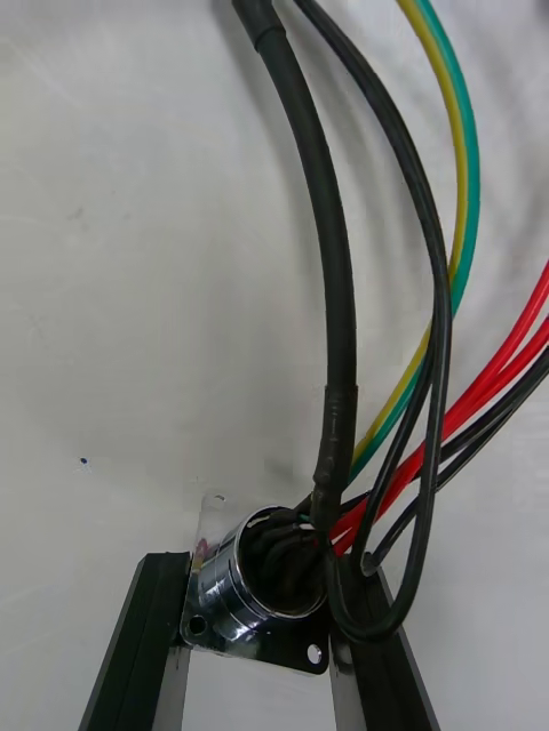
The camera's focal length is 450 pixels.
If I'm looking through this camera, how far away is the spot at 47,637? Around 16.0 centimetres
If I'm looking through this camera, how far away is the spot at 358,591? Around 8.5 centimetres
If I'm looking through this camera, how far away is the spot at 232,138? Around 10.4 centimetres
